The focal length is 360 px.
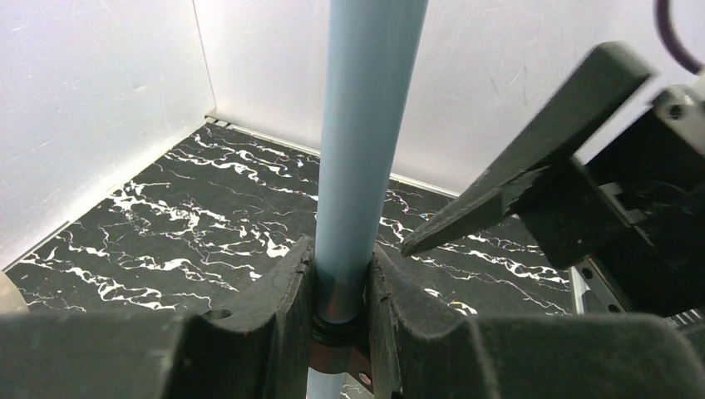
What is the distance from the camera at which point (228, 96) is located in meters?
0.75

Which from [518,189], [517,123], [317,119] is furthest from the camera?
[317,119]

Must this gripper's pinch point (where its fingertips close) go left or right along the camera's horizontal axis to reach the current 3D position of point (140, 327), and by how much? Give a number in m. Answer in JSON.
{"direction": "left", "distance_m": 0.016}

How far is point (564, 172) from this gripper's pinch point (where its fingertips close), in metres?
0.11

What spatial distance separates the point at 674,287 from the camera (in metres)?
0.15

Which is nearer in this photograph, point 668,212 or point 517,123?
point 668,212

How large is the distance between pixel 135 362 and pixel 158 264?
1.667ft

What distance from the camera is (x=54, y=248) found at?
1.567ft

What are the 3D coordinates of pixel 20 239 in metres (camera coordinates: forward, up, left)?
(0.470, -0.048, 0.431)

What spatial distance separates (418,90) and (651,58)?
1.002 ft

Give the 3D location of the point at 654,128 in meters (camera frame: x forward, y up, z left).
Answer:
(0.148, 0.031, -0.128)

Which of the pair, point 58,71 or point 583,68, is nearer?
point 583,68

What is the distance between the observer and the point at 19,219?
0.47 metres

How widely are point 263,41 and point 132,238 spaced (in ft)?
1.30

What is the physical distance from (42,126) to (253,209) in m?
0.29

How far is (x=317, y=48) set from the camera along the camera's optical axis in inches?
23.97

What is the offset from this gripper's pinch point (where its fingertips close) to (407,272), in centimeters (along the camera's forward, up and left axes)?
(36.1, -8.0, -9.0)

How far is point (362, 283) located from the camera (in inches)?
4.64

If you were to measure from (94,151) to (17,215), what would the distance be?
0.427ft

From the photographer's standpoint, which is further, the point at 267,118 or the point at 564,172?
the point at 267,118

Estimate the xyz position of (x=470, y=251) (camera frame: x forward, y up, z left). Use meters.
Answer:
(0.551, -0.074, -0.192)

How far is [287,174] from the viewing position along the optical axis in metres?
0.64

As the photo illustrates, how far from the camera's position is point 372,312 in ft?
0.37

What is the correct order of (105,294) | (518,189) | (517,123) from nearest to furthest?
(518,189) < (105,294) < (517,123)

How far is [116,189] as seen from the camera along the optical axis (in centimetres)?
56.9

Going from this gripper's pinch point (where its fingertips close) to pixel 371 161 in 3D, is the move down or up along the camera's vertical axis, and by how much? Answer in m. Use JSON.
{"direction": "up", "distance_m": 0.028}

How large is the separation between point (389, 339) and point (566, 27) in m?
0.55
